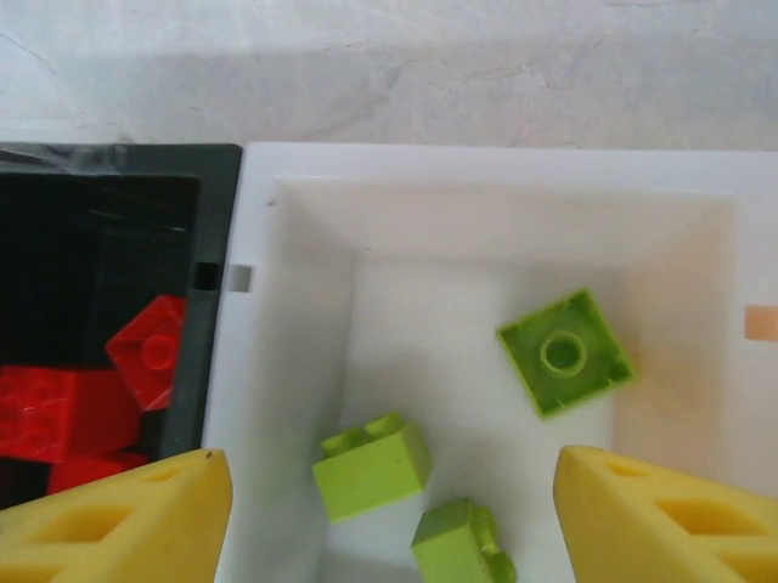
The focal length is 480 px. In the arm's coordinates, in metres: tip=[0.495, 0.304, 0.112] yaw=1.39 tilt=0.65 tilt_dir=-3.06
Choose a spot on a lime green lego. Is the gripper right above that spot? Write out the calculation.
Lime green lego: pixel (377, 464)
Going straight down, the gripper lands at: (435, 426)
Error right in the image ≈ -0.015 m
Error up in the image ≈ -0.008 m
Image right, in the arm's axes = (cos(yaw), sin(yaw)) = (cos(1.39), sin(1.39)) = (0.180, 0.984)
Image up, in the arm's axes = (-sin(yaw), cos(yaw)) = (-0.984, 0.180)
Move = error right * image right + error up * image up = -0.015 * (0.180, 0.984) + (-0.008) * (-0.984, 0.180) = (0.005, -0.016) m
Goal = tip + move = (0.495, 0.304) + (0.005, -0.016) = (0.500, 0.288) m
Distance to move = sqrt(0.005^2 + (-0.016)^2) = 0.017 m
Lined up (within 0.02 m)? 0.017 < 0.02, so yes
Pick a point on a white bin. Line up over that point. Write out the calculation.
White bin: pixel (379, 260)
Going straight down, the gripper lands at: (435, 426)
Error right in the image ≈ -0.019 m
Error up in the image ≈ 0.063 m
Image right, in the arm's axes = (cos(yaw), sin(yaw)) = (cos(1.39), sin(1.39)) = (0.180, 0.984)
Image up, in the arm's axes = (-sin(yaw), cos(yaw)) = (-0.984, 0.180)
Move = error right * image right + error up * image up = -0.019 * (0.180, 0.984) + 0.063 * (-0.984, 0.180) = (-0.065, -0.007) m
Goal = tip + move = (0.495, 0.304) + (-0.065, -0.007) = (0.430, 0.297) m
Distance to move = sqrt((-0.065)^2 + (-0.007)^2) = 0.065 m
Lined up already (within 0.02 m)? 0.065 >= 0.02, so no
